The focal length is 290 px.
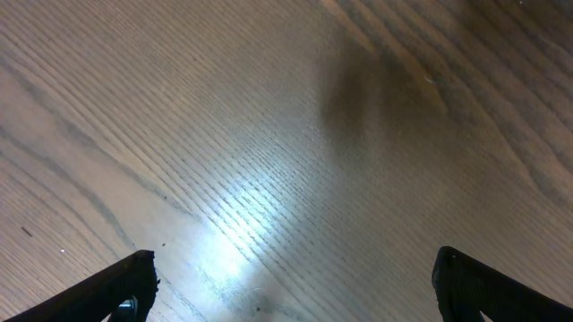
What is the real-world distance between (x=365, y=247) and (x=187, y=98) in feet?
0.574

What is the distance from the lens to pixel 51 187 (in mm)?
256

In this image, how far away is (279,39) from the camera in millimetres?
203

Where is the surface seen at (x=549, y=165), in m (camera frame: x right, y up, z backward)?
(0.170, -0.003, -0.187)

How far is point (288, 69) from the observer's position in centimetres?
20.5

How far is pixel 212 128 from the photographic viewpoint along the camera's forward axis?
8.72 inches

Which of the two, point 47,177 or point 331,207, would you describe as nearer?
point 331,207

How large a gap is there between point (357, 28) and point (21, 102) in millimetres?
283

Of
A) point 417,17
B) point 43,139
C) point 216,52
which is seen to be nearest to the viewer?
point 417,17

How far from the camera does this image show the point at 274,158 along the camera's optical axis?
0.217 meters

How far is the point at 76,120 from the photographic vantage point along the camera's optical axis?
0.240 metres

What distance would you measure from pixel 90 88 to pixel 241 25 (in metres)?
0.135

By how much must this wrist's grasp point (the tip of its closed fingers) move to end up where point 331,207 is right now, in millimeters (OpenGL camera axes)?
(33, -1, -121)

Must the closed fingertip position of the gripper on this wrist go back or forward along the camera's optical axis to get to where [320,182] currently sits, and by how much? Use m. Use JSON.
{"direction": "forward", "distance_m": 0.119}

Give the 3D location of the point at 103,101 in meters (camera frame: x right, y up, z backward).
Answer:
(-0.150, 0.049, -0.234)

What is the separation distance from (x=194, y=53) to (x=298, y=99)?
0.085 m

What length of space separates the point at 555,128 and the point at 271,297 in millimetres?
232

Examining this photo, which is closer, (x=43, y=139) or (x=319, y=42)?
(x=319, y=42)

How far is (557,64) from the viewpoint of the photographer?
0.178 metres

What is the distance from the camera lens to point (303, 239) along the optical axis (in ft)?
0.733

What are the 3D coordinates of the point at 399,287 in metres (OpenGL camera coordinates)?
(0.083, -0.094, -0.216)

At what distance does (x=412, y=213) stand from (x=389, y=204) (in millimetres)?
17

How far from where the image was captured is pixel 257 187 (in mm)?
223

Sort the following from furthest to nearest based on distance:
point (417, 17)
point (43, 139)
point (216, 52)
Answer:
point (43, 139) > point (216, 52) > point (417, 17)

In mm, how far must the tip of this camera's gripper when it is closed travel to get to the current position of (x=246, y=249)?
146

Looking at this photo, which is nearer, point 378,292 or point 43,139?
point 378,292

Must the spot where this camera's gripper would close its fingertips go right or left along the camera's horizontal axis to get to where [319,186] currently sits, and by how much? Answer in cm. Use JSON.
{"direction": "right", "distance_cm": 2.3}
